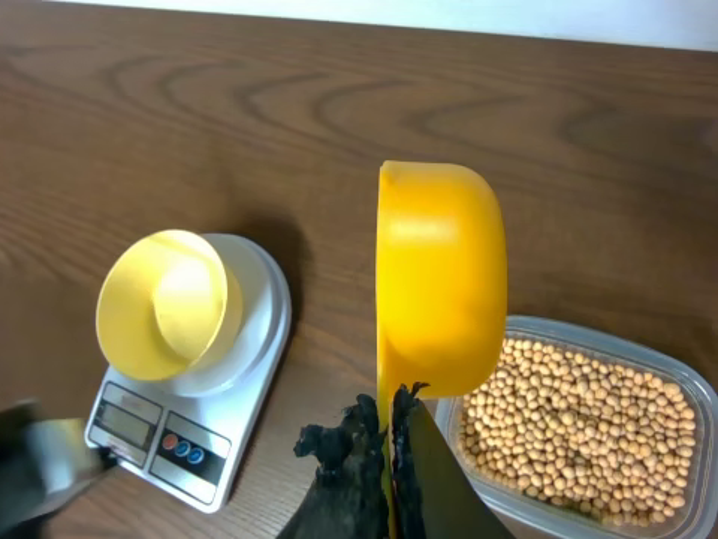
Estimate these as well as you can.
How far is it from the surface at (504, 376) over to the surface at (115, 196)? A rough figure will do.
Answer:
Estimated: 45 cm.
Let me know the depth of the surface at (504, 376). A rough figure will do.
Answer:
Estimated at 33 cm.
How far off is the surface at (293, 80) from the surface at (151, 65)? A rough figure will do.
Answer:
Just about 19 cm.
Report the depth value at the surface at (658, 473). A rough figure will do.
Answer:
It's roughly 28 cm from the lens.
The surface at (151, 65) is further than the surface at (355, 439) by how much? A rough figure will do.
Answer:
50 cm, approximately.
which is deeper the surface at (136, 494) or the surface at (293, 80)
Answer:
The surface at (293, 80) lies farther out.
How far off is the surface at (115, 196) from whoever took this picture? A rough figure will do.
Answer:
It's about 53 cm away.
